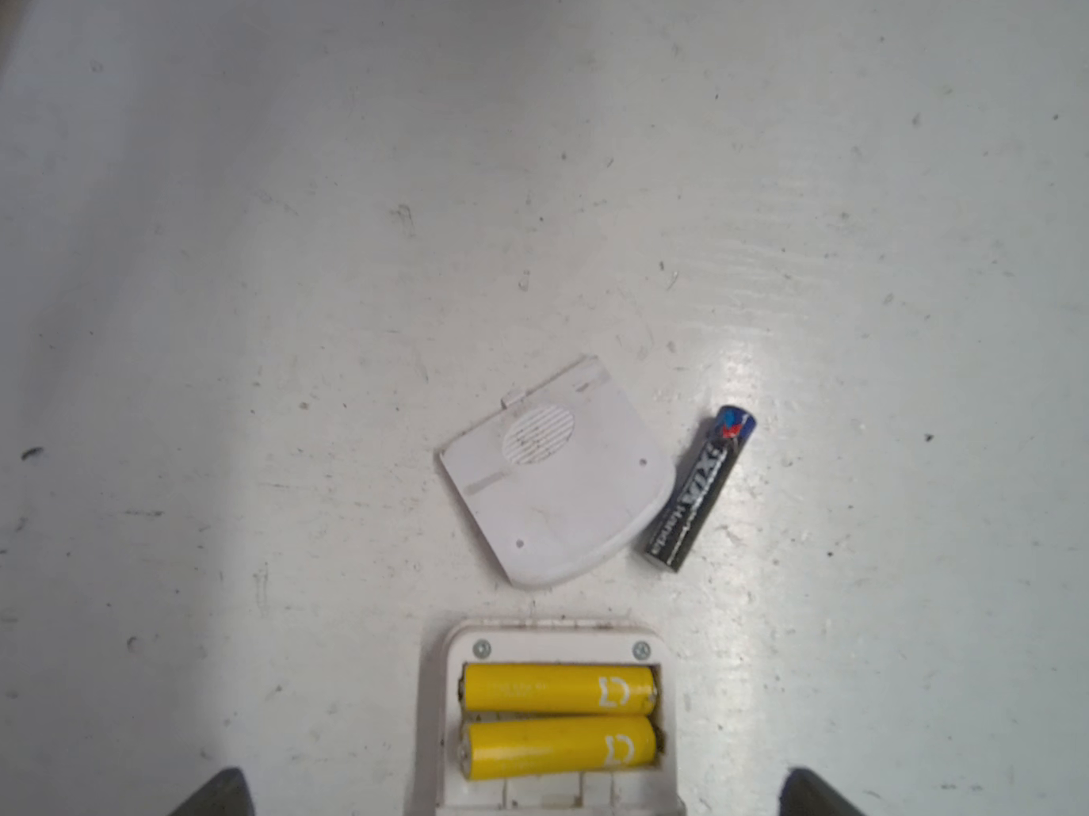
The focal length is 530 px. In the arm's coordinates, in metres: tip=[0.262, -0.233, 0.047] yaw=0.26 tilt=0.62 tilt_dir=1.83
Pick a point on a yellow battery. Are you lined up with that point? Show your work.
Yellow battery: pixel (583, 742)
Going straight down, the gripper lands at: (497, 764)
Gap right in the image ≈ 0.018 m
Gap up in the image ≈ 0.003 m
Image right, in the arm's axes = (cos(yaw), sin(yaw)) = (cos(0.26), sin(0.26)) = (0.966, 0.257)
Image up, in the arm's axes = (-sin(yaw), cos(yaw)) = (-0.257, 0.966)
Move = gap right × image right + gap up × image up = 0.018 × (0.966, 0.257) + 0.003 × (-0.257, 0.966) = (0.017, 0.008) m
Target = tip + move = (0.262, -0.233) + (0.017, 0.008) = (0.279, -0.225) m
Length of the move = √(0.017² + 0.008²) = 0.019 m
Lined up (within 0.02 m)? 0.019 < 0.02, so yes
